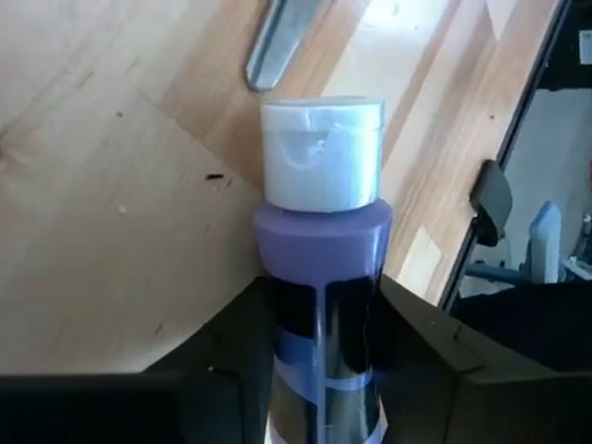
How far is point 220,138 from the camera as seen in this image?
0.272 ft

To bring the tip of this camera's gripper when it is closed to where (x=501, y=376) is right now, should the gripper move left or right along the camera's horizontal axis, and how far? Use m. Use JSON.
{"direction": "right", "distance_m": 0.021}

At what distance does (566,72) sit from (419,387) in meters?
0.531

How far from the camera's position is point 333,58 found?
0.331ft

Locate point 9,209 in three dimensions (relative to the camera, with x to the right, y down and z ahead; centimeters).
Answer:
(-4.4, -0.2, 6.0)

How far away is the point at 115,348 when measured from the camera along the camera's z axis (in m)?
0.077

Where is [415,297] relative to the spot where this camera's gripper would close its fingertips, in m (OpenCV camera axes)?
(0.019, -0.003, -0.020)

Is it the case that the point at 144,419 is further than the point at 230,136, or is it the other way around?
the point at 230,136

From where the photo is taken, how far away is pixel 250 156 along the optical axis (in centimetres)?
8.9

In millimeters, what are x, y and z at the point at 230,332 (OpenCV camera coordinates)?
(-12, 20, 70)

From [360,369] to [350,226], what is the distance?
0.113 ft

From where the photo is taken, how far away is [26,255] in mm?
63

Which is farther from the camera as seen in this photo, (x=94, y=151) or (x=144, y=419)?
(x=94, y=151)

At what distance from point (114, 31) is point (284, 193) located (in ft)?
0.140

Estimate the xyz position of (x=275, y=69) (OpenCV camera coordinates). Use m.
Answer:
(-0.005, -0.034, 0.089)

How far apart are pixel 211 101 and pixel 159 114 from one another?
0.011m

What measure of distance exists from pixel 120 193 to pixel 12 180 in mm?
16

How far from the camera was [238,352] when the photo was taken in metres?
0.064

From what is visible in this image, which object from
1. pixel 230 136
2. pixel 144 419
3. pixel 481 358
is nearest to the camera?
pixel 144 419

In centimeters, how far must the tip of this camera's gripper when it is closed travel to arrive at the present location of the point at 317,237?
3.3

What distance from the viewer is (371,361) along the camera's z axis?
94 millimetres

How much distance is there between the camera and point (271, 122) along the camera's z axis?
0.081 metres

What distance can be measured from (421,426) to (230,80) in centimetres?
7.5

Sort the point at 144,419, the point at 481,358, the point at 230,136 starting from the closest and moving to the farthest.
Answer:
1. the point at 144,419
2. the point at 481,358
3. the point at 230,136

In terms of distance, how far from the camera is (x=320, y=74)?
99mm

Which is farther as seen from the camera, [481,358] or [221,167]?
[221,167]
